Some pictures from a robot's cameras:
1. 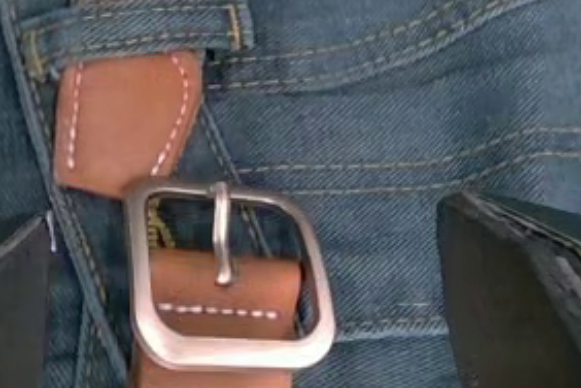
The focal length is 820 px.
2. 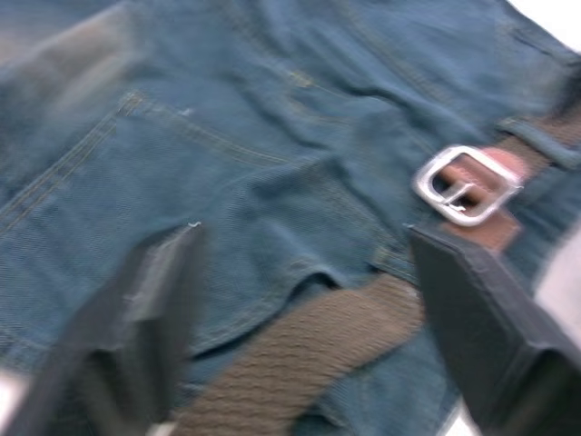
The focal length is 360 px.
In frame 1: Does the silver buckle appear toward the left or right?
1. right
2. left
2. left
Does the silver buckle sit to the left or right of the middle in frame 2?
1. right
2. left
1. right
